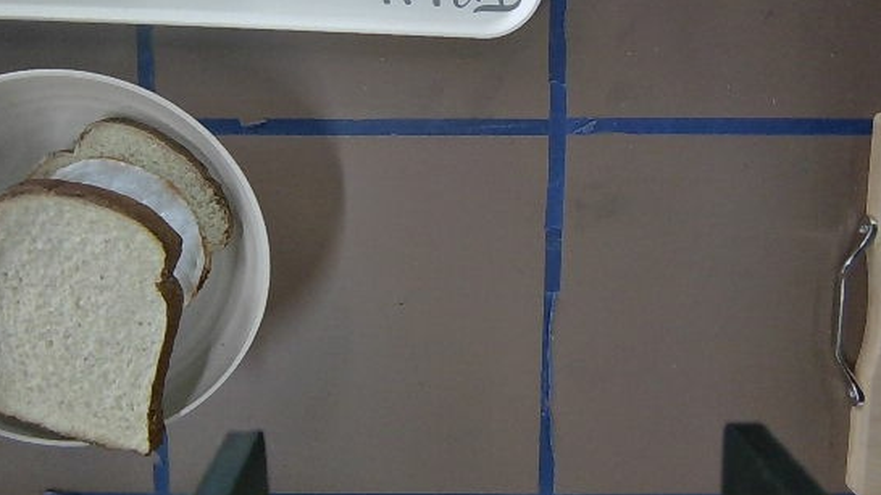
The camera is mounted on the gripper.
the bread located at column 73, row 295 ahead of fingertips along the tool axis (centimeters) ... 20.2
sideways alignment to the bread located at column 73, row 295 (centimeters; count right as positive) ... -18.8
